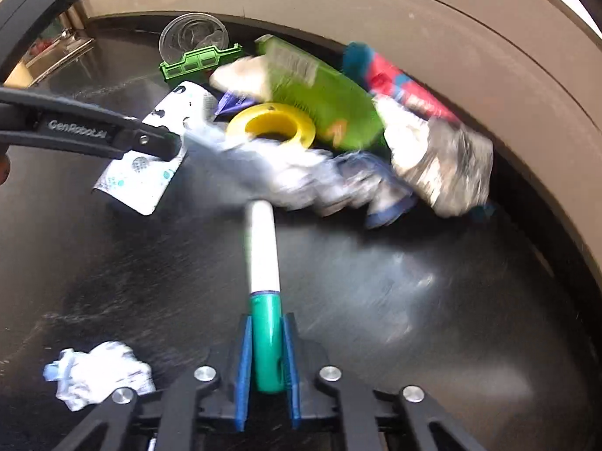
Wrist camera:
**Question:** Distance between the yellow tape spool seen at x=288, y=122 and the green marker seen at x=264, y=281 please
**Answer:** 9.9 cm

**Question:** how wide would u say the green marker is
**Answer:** 1.3 cm

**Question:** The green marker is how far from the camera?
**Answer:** 12.3 cm

